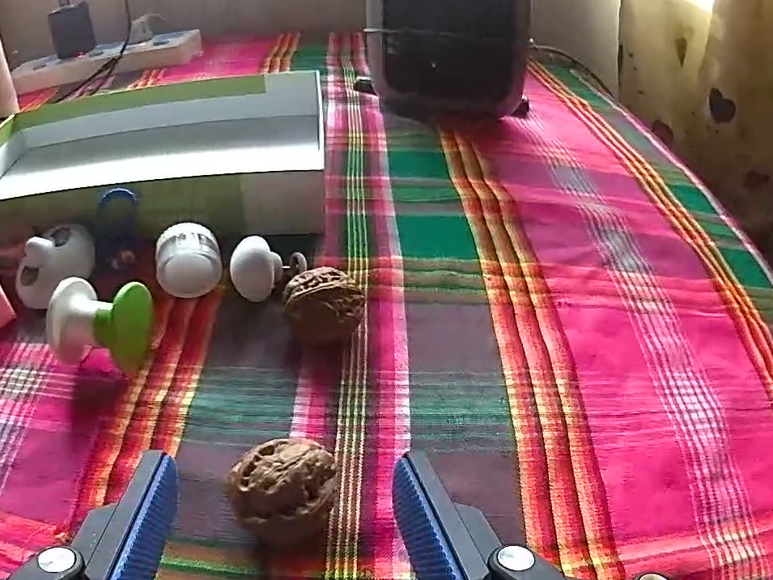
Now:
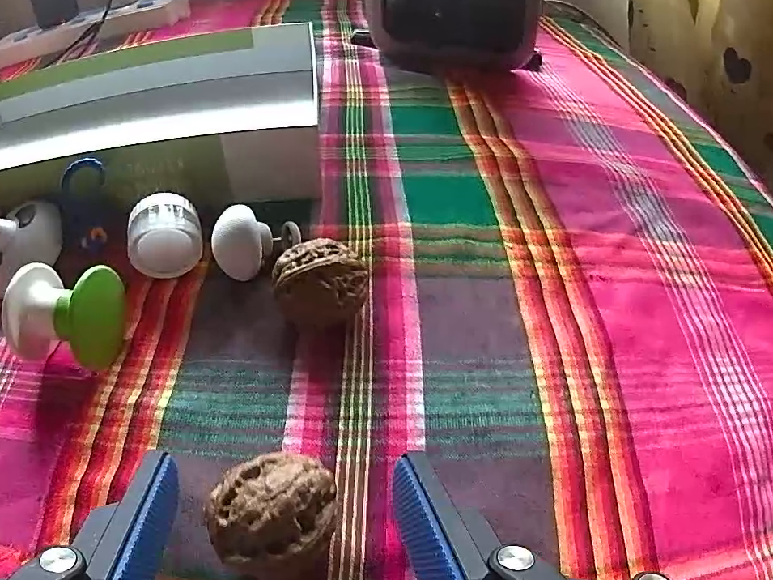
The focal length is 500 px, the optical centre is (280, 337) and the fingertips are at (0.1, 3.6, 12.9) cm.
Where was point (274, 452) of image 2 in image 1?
[285, 438]
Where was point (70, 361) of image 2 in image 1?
[104, 364]
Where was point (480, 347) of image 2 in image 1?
[460, 360]
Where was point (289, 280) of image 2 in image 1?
[297, 301]
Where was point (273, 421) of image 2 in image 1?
[282, 418]
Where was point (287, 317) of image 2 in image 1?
[294, 333]
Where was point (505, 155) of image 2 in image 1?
[488, 198]
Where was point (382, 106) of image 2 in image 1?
[380, 151]
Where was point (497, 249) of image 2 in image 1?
[477, 280]
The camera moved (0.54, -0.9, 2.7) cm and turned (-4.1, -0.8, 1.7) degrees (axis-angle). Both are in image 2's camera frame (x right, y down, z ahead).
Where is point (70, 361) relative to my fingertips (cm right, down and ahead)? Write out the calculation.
Same point in image 1: (104, 364)
Lens distortion: too large to triangulate
Depth ≈ 16.3 cm
Right of the camera ≈ -7.3 cm
Down from the camera ≈ 0.9 cm
Offset = (right, down, depth) − fingertips = (-7.3, 0.9, 16.3) − (0.1, 3.6, 12.9) = (-7.4, -2.7, 3.4) cm
Between the fingers? no
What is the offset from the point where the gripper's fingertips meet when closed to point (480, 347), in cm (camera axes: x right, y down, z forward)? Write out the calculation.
Same point in image 1: (460, 360)
Lens distortion: small
Corrected for the turn = (460, 360) rotated by (4.1, 0.8, -1.7) degrees = (468, 319)
Disparity in y = 319 − 347 = -28 px
Pixels from centre = 319 − 337 = -18 px
Depth = (focal length × move down − pixels from centre × move ahead) ÷ disparity = (500 × (-0.9) − (-18) × 2.7) ÷ (-28) = (-450 − (-48.6)) ÷ (-28) = -401.4 ÷ (-28) = 14.3 cm
Right of the camera ≈ 6.1 cm
Down from the camera ≈ 0.3 cm
Offset = (right, down, depth) − fingertips = (6.1, 0.3, 14.3) − (0.1, 3.6, 12.9) = (6.0, -3.3, 1.4) cm
Between the fingers? no
